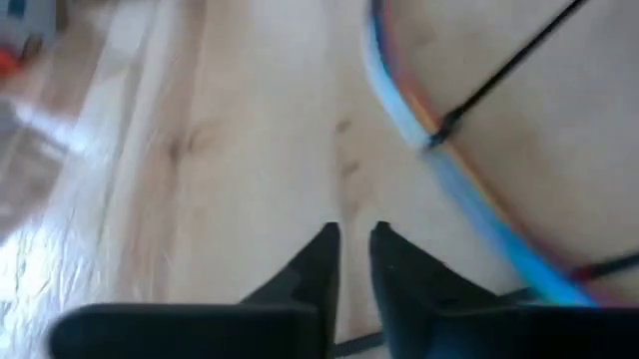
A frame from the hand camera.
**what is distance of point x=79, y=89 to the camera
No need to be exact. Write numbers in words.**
two hundred forty millimetres

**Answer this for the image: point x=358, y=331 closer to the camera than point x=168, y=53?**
yes

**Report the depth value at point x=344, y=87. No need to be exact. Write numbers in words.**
one hundred eighty-six millimetres

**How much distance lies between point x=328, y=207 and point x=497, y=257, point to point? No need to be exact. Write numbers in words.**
seventy-two millimetres

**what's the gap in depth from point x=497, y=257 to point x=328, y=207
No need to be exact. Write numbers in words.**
twenty-nine millimetres

